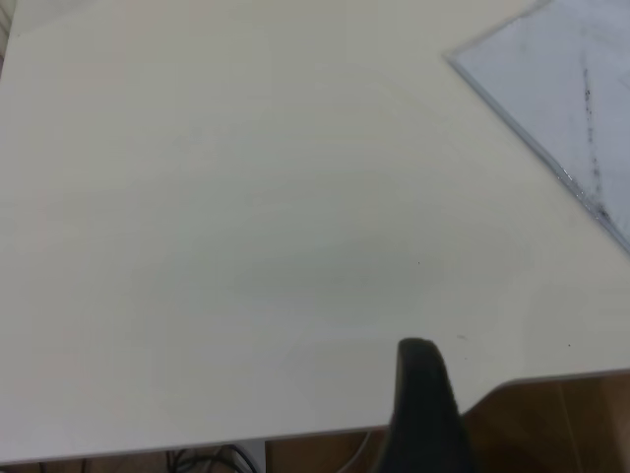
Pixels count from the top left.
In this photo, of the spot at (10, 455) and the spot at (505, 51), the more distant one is the spot at (505, 51).
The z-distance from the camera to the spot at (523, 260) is 18.9 inches.
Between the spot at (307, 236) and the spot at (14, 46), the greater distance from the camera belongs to the spot at (14, 46).
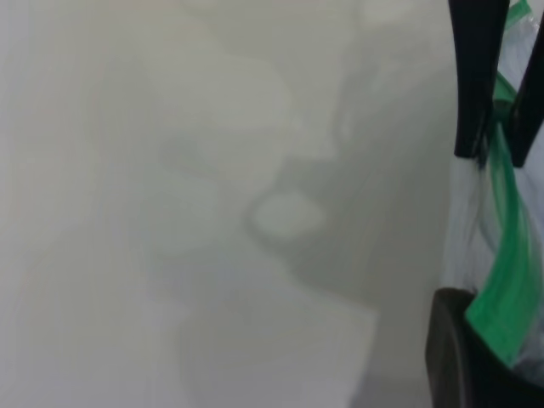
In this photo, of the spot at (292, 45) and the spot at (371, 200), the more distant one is the spot at (292, 45).
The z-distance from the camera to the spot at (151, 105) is 15.9 inches.
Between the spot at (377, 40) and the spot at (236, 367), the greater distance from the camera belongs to the spot at (377, 40).
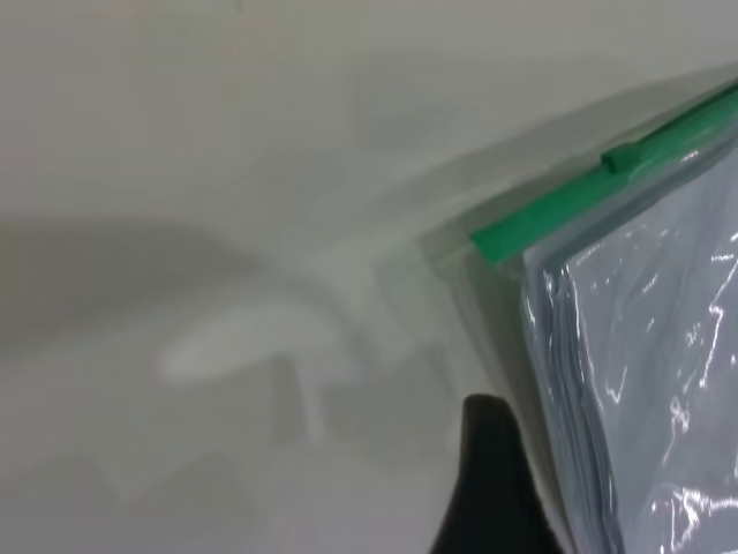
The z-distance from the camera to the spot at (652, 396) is 9.4 inches.
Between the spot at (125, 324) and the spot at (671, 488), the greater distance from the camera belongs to the spot at (671, 488).
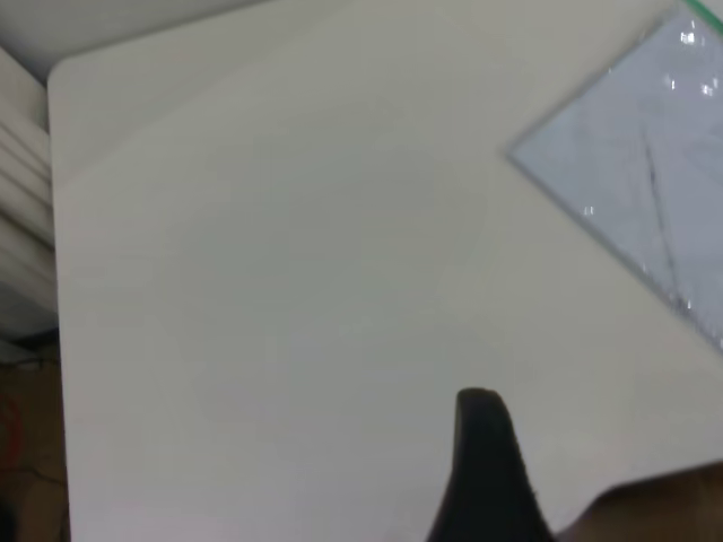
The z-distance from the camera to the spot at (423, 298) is 24.0 inches.
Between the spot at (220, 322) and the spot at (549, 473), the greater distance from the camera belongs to the spot at (220, 322).
